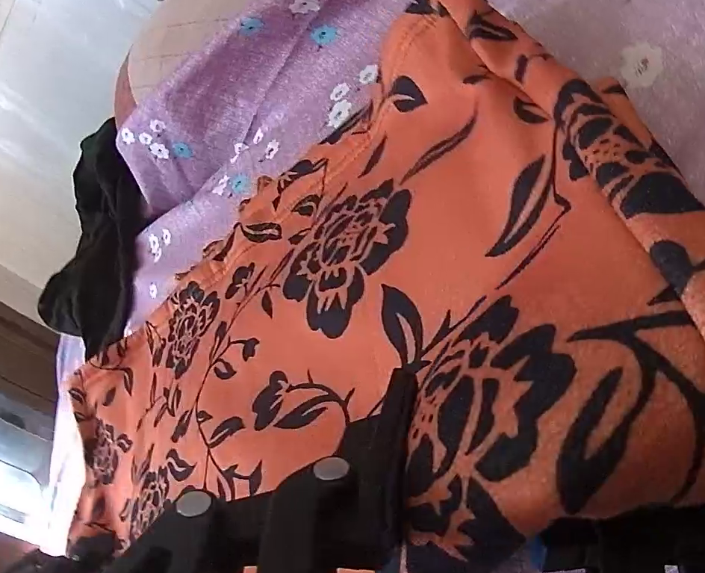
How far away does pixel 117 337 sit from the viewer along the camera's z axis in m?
0.518

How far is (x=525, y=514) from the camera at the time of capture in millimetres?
64

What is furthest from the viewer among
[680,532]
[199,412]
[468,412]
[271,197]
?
[271,197]

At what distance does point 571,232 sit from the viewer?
0.094 metres

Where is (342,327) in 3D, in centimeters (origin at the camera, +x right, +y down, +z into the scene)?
(-0.4, 1.5, 17.1)

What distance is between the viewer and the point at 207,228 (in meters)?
0.409

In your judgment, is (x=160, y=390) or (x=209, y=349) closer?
(x=209, y=349)

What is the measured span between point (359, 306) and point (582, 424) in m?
0.110

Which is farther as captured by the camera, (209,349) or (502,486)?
(209,349)

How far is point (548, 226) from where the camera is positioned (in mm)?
104

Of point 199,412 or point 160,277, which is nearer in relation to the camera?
point 199,412

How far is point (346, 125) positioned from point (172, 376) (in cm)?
20.1

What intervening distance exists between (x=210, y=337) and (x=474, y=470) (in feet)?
0.731

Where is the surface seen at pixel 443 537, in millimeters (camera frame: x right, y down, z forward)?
(15, 47, 75)

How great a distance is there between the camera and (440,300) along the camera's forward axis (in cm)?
13.6

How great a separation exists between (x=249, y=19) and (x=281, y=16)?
0.032 metres

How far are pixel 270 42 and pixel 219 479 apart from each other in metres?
0.378

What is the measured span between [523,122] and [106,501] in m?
0.391

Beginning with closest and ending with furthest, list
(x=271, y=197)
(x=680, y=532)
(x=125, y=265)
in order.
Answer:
(x=680, y=532) < (x=271, y=197) < (x=125, y=265)

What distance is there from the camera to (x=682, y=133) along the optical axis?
12.0cm

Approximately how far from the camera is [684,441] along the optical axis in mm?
53

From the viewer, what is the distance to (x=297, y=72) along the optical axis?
0.402 m

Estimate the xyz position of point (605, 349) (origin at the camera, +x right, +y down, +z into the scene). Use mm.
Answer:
(41, 11, 67)
